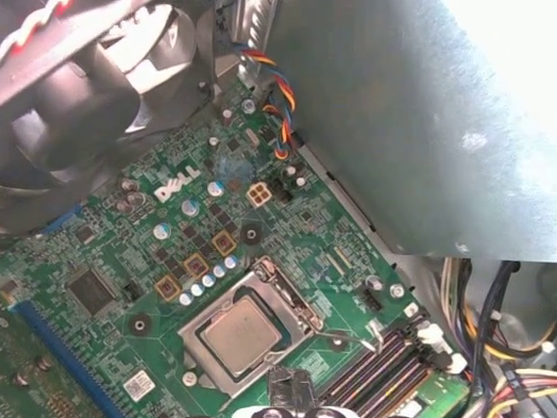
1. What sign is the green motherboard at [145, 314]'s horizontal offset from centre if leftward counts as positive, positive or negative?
positive
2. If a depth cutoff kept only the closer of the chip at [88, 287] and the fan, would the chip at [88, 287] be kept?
no
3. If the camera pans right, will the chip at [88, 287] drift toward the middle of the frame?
no
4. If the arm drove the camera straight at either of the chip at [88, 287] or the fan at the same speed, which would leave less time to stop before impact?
the fan
